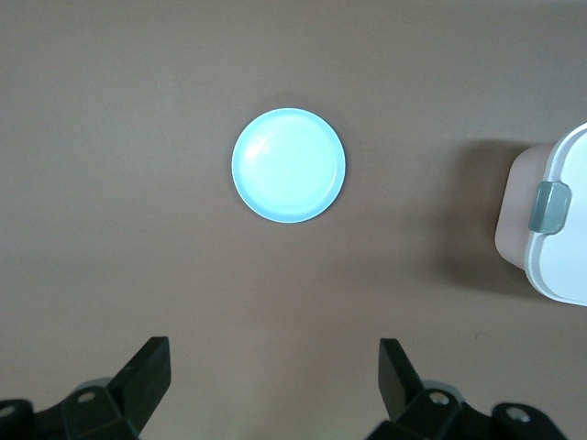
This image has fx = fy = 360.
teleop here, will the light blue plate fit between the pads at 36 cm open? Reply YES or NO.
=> YES
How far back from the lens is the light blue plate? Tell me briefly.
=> The estimated depth of the light blue plate from the camera is 59.0 cm.
